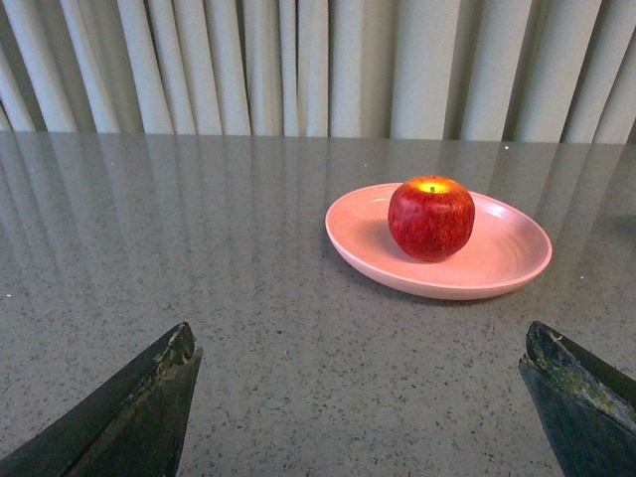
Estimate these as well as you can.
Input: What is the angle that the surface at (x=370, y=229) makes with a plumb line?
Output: About 84°
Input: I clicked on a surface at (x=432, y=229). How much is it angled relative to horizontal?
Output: About 90°
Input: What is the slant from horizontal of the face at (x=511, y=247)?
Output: About 29°
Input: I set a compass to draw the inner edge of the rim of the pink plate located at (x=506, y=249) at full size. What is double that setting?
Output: About 18.1 centimeters
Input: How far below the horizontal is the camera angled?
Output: About 28°
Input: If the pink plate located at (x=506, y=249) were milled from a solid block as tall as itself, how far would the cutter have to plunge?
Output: About 2.5 centimeters
